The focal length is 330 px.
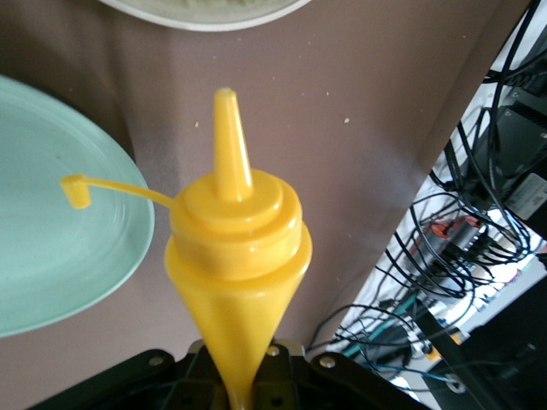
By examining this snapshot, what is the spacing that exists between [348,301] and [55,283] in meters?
0.43

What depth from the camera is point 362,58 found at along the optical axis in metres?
0.24

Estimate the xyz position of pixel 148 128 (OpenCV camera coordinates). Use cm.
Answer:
(-8.1, -4.9, 20.9)

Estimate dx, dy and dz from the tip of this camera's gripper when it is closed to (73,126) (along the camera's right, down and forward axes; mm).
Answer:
(-95, -101, 7)

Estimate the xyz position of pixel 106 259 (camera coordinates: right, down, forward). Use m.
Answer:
(-0.128, 0.040, 0.248)

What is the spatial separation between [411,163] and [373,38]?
165mm

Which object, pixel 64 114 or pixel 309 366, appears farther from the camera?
pixel 64 114

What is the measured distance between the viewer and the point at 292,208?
9.7cm

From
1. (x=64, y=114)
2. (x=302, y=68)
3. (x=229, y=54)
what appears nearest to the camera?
(x=64, y=114)

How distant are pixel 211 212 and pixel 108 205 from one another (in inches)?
6.44

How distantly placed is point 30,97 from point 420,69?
0.895 ft

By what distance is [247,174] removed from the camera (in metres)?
0.09

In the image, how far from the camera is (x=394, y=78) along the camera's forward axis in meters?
0.27

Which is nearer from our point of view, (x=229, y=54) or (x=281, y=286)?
(x=281, y=286)

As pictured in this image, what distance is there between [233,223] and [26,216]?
188 millimetres

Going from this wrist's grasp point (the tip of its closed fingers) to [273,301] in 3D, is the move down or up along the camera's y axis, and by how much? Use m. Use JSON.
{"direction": "up", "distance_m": 0.032}

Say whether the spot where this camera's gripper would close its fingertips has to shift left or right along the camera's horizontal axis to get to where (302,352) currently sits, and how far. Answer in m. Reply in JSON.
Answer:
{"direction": "right", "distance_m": 0.021}

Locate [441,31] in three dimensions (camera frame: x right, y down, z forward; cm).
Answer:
(13.0, -13.8, 25.8)

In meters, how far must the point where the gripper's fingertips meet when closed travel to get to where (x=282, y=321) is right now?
0.35

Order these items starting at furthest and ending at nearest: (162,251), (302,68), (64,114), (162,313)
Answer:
1. (162,313)
2. (162,251)
3. (302,68)
4. (64,114)

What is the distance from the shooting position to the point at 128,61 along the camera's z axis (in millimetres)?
179

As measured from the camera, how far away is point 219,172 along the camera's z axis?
0.09 metres

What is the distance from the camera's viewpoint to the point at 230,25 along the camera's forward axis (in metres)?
0.17

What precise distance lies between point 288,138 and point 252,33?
0.09 meters

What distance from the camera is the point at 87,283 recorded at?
0.25m

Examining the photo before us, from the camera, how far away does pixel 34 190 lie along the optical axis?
197 mm

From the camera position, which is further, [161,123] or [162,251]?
[162,251]
